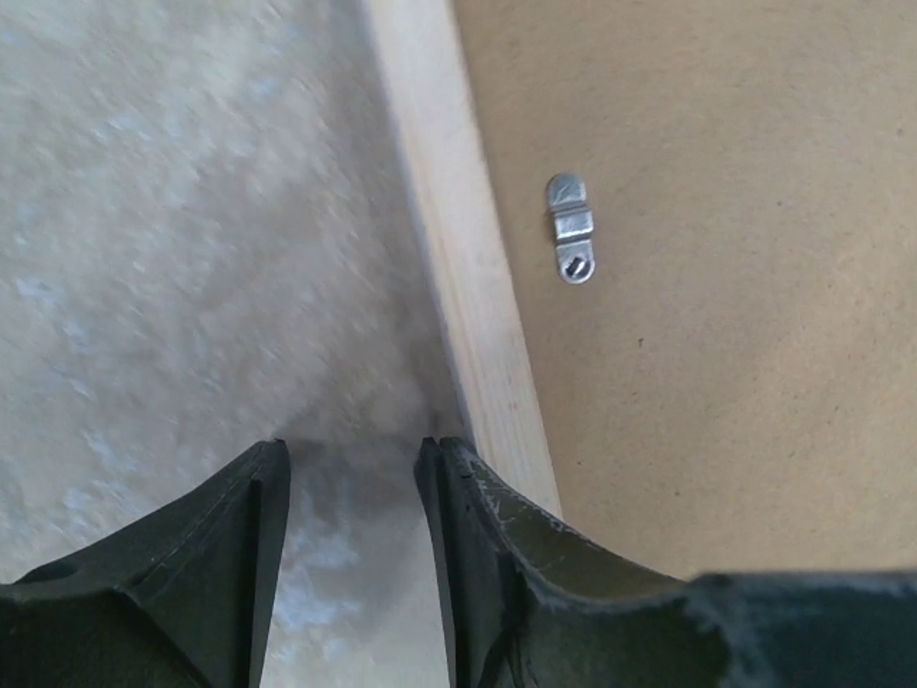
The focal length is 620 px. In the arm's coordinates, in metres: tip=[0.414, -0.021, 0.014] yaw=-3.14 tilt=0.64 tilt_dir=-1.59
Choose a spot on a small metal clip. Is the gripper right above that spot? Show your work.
Small metal clip: at (565, 189)
Spot straight below the gripper: (362, 450)
Offset right in the image: about 0.045 m
Offset up in the image: about 0.062 m
Image right, in the arm's axes = (cos(yaw), sin(yaw)) = (cos(-3.14), sin(-3.14)) = (-1.000, -0.002)
Image up, in the arm's axes = (-sin(yaw), cos(yaw)) = (0.002, -1.000)
Move = offset right * image right + offset up * image up = 0.045 * (-1.000, -0.002) + 0.062 * (0.002, -1.000) = (-0.045, -0.062) m
New position = tip + move = (0.414, -0.021) + (-0.045, -0.062) = (0.369, -0.083) m
Distance to move = sqrt((-0.045)^2 + (-0.062)^2) = 0.077 m
Lined up (within 0.02 m)? 0.077 >= 0.02, so no
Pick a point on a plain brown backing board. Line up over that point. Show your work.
Plain brown backing board: at (762, 359)
Spot straight below the gripper: (362, 450)
Offset right in the image: about 0.096 m
Offset up in the image: about 0.024 m
Image right, in the arm's axes = (cos(yaw), sin(yaw)) = (cos(-3.14), sin(-3.14)) = (-1.000, -0.002)
Image up, in the arm's axes = (-sin(yaw), cos(yaw)) = (0.002, -1.000)
Move = offset right * image right + offset up * image up = 0.096 * (-1.000, -0.002) + 0.024 * (0.002, -1.000) = (-0.096, -0.024) m
New position = tip + move = (0.414, -0.021) + (-0.096, -0.024) = (0.318, -0.045) m
Distance to move = sqrt((-0.096)^2 + (-0.024)^2) = 0.099 m
Already lined up (within 0.02 m)? 0.099 >= 0.02, so no
